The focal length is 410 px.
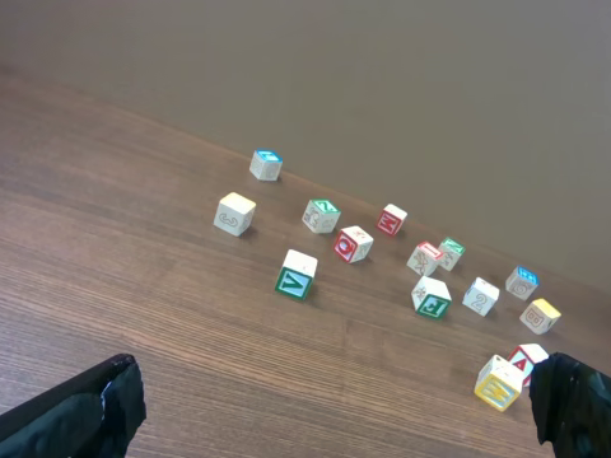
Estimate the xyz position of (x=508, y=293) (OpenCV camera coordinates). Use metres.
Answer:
(0.282, 0.089, 0.547)

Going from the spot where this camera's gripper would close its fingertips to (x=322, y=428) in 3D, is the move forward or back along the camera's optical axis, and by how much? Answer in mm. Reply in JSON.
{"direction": "forward", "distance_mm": 189}

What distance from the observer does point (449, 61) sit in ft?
1.735

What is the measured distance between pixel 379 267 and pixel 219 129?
1.024 ft

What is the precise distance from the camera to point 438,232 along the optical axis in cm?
63.6

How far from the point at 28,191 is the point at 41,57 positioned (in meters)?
0.303

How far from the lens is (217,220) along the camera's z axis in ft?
1.453

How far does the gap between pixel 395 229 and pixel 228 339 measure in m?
0.311

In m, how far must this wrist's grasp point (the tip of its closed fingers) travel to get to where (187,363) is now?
0.226

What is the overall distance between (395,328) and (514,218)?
352mm

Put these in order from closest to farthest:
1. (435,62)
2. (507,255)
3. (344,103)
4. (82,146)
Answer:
(82,146) < (435,62) < (344,103) < (507,255)

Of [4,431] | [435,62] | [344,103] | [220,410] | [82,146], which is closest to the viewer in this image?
[4,431]

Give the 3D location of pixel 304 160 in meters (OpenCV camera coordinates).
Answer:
(0.001, -0.101, 0.621)

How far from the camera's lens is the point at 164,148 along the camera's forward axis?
55.6cm

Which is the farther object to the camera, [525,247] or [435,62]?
[525,247]

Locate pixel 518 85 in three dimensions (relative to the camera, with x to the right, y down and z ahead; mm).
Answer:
(288, -194, 532)

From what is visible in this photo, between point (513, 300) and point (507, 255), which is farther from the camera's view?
point (507, 255)

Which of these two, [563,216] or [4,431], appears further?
[563,216]

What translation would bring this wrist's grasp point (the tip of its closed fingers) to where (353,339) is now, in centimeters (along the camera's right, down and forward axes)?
(3.6, 6.5, 27.5)

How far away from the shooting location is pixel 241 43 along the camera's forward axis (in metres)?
0.551

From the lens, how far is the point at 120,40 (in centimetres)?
56.8

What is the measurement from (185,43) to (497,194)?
494mm

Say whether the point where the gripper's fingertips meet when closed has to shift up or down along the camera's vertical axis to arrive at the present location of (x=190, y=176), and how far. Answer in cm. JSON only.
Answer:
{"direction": "up", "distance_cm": 9.8}

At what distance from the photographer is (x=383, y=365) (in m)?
0.354

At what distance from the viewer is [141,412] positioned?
10.0 centimetres

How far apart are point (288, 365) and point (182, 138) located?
394 mm

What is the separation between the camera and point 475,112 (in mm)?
556
